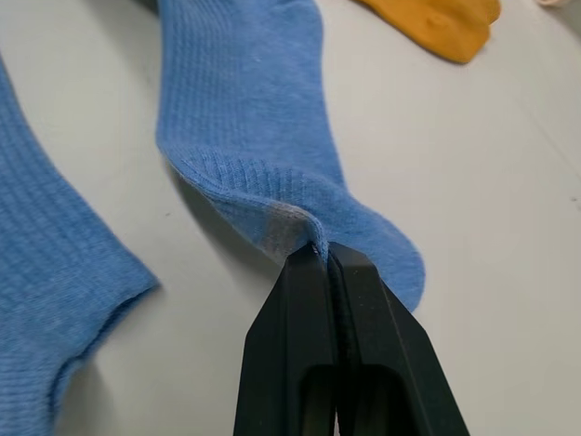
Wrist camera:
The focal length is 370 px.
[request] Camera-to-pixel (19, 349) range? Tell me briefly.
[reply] The depth of pixel (19, 349) is 3.6 inches.
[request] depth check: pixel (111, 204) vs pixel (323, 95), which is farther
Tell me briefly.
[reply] Comparing pixel (111, 204) with pixel (323, 95), the object at greater depth is pixel (323, 95).
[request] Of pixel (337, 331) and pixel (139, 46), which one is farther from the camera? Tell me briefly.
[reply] Comparing pixel (337, 331) and pixel (139, 46), the more distant object is pixel (139, 46).
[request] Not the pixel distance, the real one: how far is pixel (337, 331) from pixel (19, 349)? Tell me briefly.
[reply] Taking depth into account, pixel (337, 331) and pixel (19, 349) are 3.2 inches apart.
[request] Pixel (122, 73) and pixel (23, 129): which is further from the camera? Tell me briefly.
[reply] Out of pixel (122, 73) and pixel (23, 129), the one further from the camera is pixel (122, 73).
